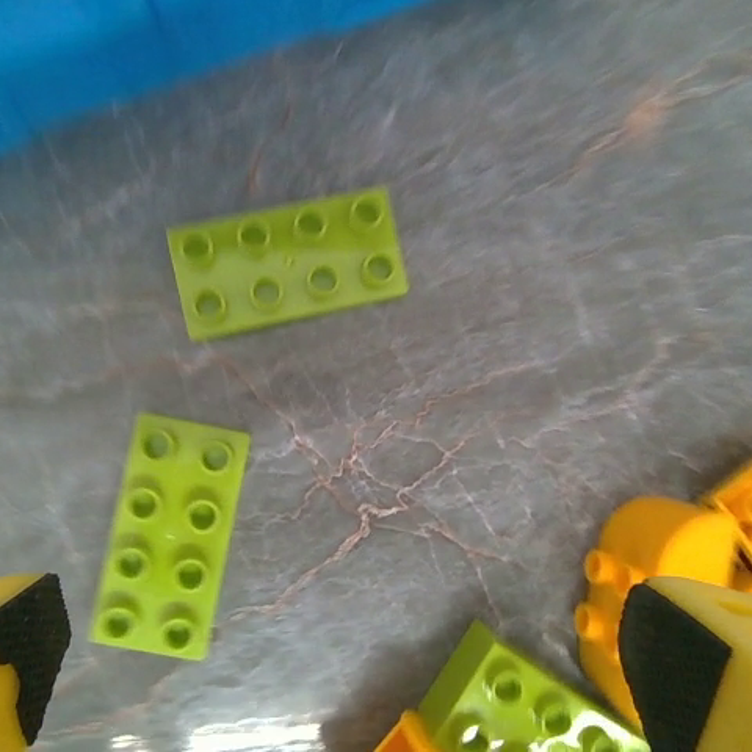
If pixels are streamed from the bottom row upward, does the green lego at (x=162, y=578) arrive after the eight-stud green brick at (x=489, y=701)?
Yes.
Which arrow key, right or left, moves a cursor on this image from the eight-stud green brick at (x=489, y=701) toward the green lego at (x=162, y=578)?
Left.
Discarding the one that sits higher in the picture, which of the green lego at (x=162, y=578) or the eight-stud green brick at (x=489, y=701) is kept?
The eight-stud green brick.
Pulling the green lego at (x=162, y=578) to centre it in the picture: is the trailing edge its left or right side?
Left.
